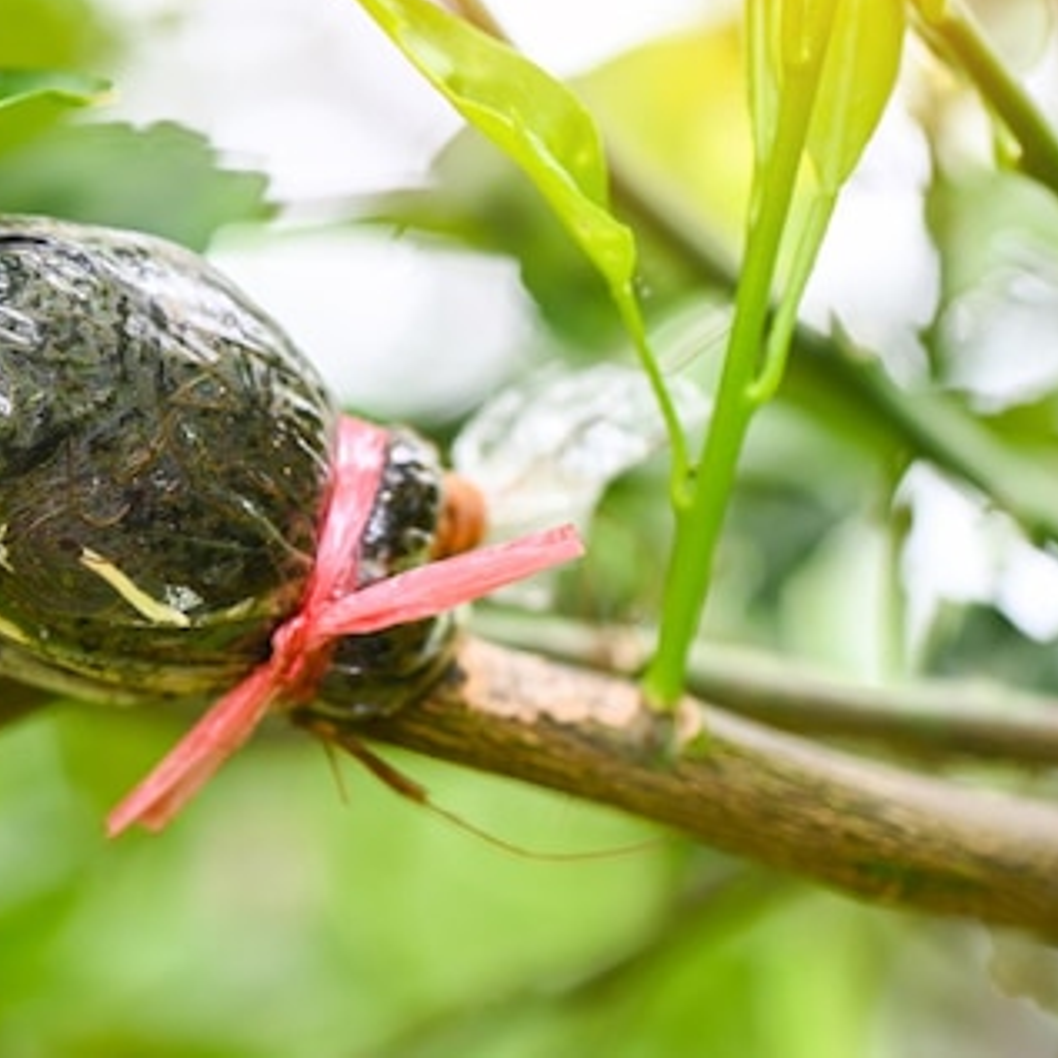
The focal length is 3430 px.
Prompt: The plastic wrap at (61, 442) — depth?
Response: About 376 mm

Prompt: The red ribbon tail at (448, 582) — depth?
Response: About 390 mm

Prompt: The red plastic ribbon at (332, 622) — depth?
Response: About 393 mm

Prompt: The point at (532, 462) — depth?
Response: About 462 mm

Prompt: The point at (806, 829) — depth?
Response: About 429 mm

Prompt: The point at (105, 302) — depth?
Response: About 382 mm

